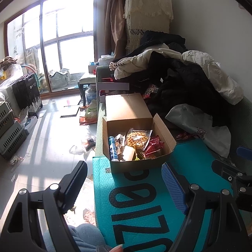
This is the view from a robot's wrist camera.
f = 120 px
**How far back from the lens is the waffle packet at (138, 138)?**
Looks like 50.6 cm.

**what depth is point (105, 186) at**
Close to 39.3 cm.

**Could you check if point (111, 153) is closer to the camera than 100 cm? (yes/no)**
yes

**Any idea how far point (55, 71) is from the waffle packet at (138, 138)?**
About 272.2 cm.

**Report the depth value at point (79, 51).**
232.0 cm from the camera.

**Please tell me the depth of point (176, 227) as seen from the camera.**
Around 26.0 cm.

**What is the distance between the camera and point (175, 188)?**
It's about 7.9 cm away.

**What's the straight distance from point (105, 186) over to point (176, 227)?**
About 30.1 cm, straight-line.

